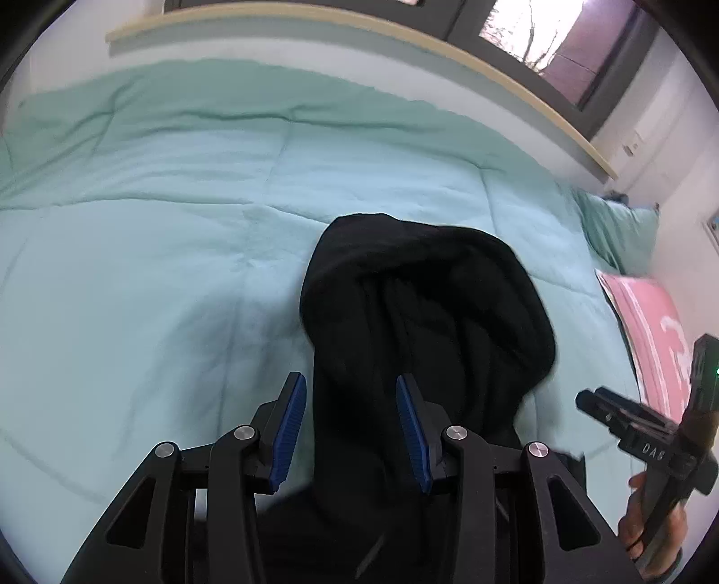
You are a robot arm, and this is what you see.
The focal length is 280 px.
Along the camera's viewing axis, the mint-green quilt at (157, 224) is 23.6 cm out.
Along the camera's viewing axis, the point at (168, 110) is 29.6 cm out.
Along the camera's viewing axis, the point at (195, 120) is 31.5 cm out.
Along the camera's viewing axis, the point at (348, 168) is 35.9 cm out.
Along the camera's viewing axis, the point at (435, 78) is 40.5 cm out.
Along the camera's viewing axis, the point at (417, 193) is 37.9 cm out.
